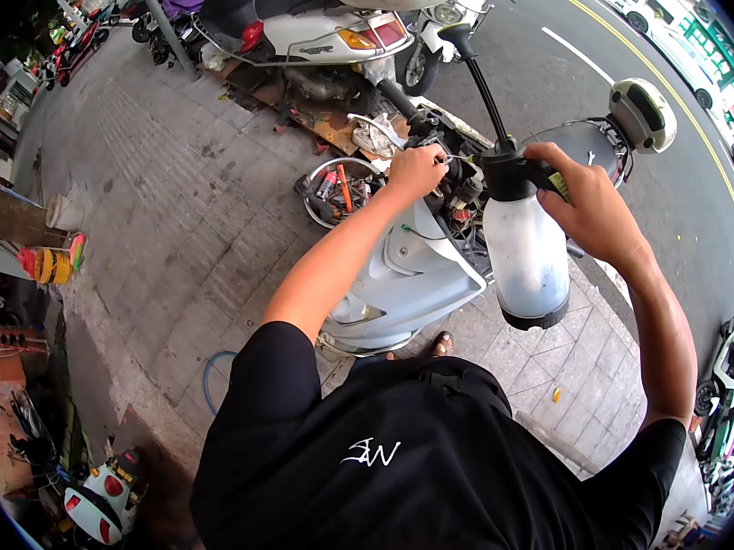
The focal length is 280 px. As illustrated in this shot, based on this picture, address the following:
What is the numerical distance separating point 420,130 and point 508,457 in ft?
1.76

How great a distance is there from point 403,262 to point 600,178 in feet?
1.58

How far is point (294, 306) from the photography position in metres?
0.32

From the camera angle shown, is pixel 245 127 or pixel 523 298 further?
pixel 245 127

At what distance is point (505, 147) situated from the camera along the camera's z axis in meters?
0.28

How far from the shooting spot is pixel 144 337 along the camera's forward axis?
1.31 metres

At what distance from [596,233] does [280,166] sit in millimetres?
1591

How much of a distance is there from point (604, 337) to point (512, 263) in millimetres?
2043

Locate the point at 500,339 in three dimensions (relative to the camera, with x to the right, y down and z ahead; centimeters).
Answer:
(74.0, 35.9, 141.6)

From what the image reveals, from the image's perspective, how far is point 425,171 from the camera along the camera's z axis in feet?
1.35

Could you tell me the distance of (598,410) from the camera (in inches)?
53.73

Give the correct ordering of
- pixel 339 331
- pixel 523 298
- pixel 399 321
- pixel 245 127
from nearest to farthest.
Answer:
pixel 523 298, pixel 399 321, pixel 339 331, pixel 245 127

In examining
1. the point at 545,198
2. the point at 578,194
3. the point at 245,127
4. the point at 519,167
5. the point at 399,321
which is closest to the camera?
the point at 578,194

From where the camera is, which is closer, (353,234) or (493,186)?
(493,186)

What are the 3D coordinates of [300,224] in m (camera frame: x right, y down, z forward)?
(-0.374, -0.283, 1.539)

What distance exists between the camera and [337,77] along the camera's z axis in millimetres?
1141

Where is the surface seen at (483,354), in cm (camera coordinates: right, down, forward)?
(60.9, 42.0, 135.2)

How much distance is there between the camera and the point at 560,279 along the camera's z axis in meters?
0.34

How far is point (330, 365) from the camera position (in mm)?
1347

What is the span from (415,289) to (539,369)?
1.30m

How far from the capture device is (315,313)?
34.9 centimetres

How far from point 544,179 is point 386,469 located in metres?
0.31

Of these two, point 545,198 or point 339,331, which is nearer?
point 545,198
